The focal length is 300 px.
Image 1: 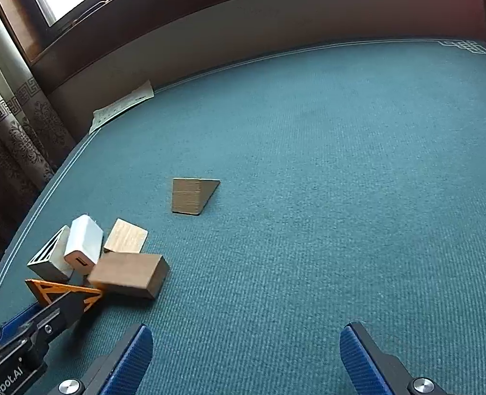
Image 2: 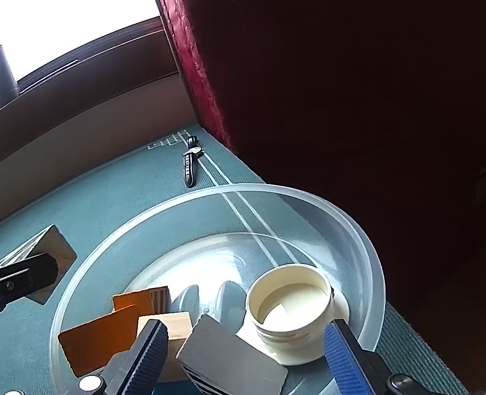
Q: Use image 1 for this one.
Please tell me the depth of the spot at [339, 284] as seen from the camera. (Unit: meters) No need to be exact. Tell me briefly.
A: Depth: 0.15 m.
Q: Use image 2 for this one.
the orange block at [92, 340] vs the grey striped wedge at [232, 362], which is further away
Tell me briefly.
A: The orange block is further away.
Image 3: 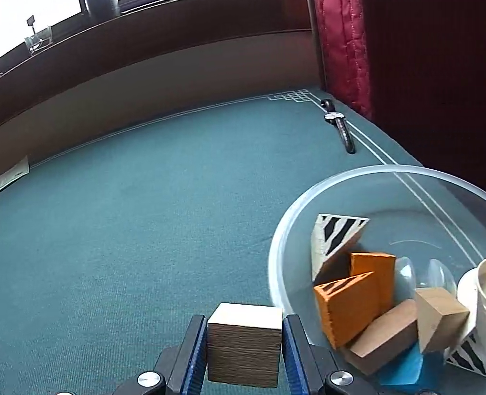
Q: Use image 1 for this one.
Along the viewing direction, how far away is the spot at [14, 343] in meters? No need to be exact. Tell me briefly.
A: Roughly 0.10 m.
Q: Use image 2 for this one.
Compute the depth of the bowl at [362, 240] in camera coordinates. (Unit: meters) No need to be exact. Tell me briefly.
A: The camera is 0.17 m from the bowl at [362, 240].
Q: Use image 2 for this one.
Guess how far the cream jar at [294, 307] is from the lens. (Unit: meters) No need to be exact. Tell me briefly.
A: About 0.16 m from the camera.
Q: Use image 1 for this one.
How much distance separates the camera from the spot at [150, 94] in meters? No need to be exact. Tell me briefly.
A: Roughly 0.53 m from the viewpoint.
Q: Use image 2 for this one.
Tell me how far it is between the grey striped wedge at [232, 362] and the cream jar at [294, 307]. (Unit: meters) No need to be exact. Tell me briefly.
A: They're about 0.05 m apart.
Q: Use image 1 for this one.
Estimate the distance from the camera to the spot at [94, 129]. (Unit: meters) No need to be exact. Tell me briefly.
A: About 0.52 m from the camera.
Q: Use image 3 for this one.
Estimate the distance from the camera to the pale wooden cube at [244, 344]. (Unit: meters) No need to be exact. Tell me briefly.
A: Looks like 0.10 m.
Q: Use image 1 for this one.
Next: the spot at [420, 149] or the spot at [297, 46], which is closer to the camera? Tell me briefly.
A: Closer: the spot at [420, 149]
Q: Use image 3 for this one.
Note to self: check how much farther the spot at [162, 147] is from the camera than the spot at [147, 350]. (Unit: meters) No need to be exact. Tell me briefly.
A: It's 0.26 m deeper.
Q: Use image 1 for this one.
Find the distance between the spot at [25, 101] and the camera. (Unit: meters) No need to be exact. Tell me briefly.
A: Looks like 0.60 m.
